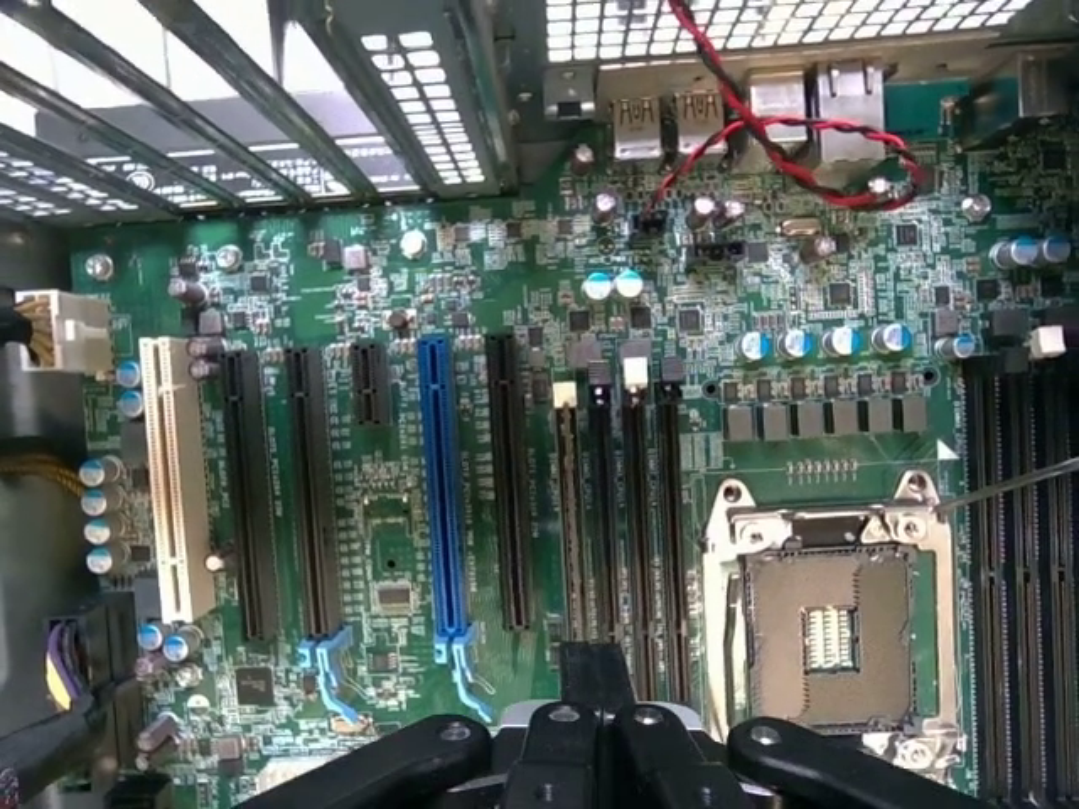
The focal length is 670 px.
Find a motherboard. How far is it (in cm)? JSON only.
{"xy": [440, 442], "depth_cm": 20.0}
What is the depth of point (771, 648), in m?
0.206
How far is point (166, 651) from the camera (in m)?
0.205
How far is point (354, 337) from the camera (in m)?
0.208
